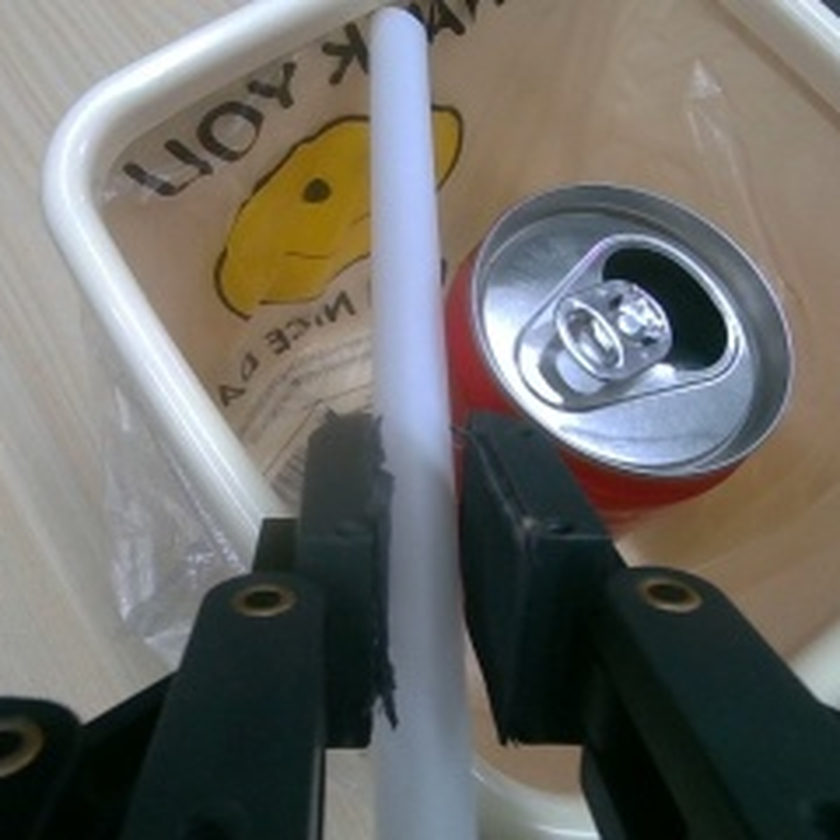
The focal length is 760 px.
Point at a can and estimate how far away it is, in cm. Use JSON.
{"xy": [621, 341], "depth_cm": 12.1}
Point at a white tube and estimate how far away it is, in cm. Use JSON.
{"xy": [425, 754], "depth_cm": 8.2}
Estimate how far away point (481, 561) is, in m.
0.087
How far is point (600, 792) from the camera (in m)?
0.072
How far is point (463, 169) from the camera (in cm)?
23.7
